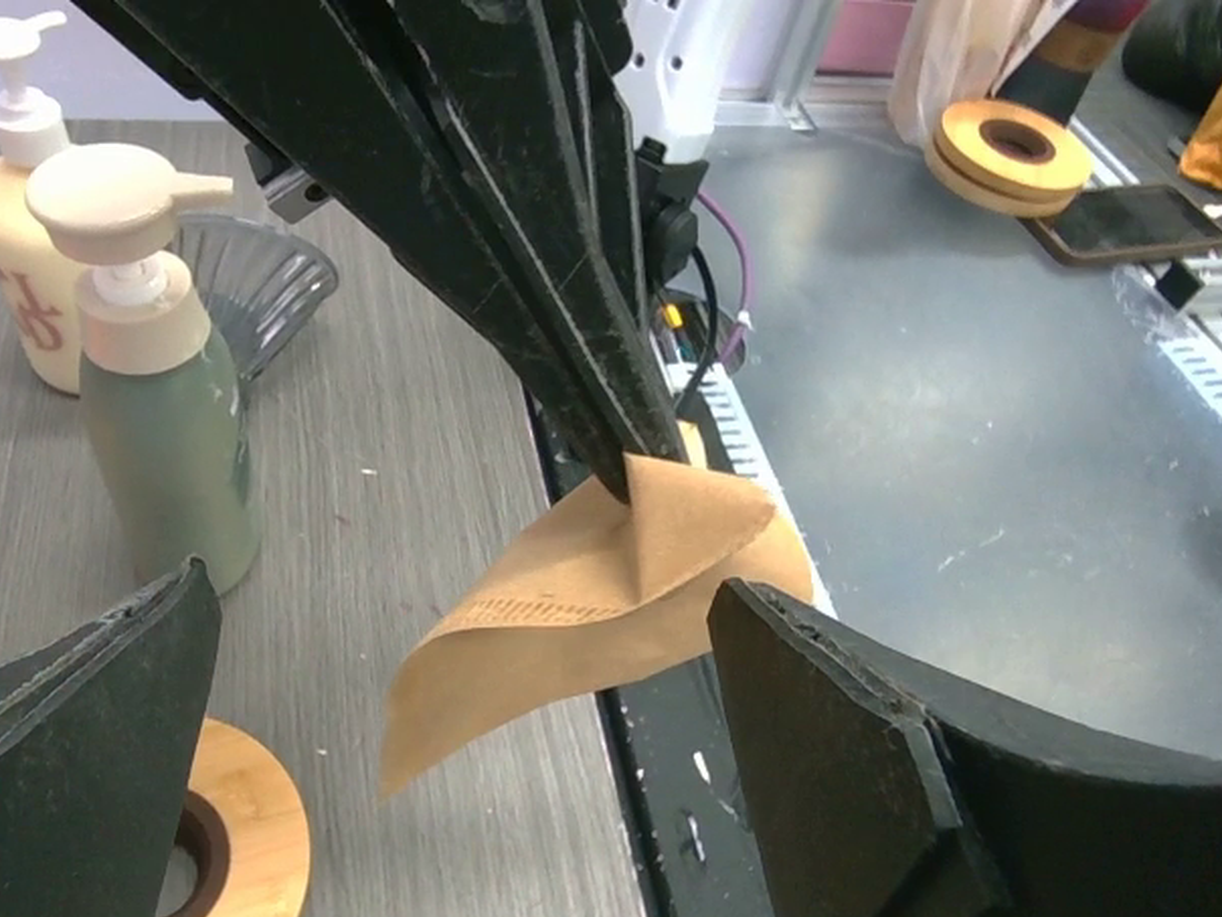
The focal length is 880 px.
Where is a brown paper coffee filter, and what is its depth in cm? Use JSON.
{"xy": [579, 616], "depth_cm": 12.9}
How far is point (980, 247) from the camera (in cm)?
68.4
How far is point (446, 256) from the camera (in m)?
0.125
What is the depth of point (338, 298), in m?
0.569
